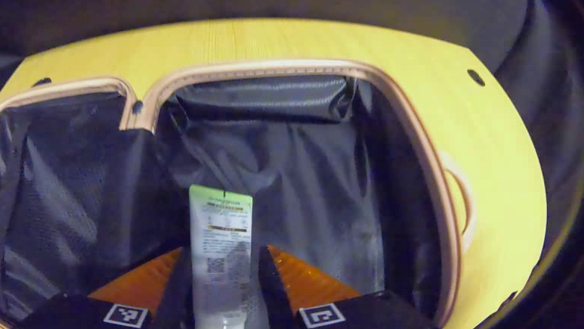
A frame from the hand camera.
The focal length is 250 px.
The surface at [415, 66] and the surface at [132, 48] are 0.484 metres apart.
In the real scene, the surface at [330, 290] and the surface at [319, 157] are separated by 0.150 metres, point to point.
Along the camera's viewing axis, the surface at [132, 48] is 0.275 metres out.
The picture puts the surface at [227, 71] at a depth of 0.183 metres.
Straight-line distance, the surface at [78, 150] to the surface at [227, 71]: 0.152 metres.
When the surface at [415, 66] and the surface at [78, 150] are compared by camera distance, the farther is the surface at [415, 66].
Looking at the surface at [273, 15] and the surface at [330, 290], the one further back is the surface at [273, 15].
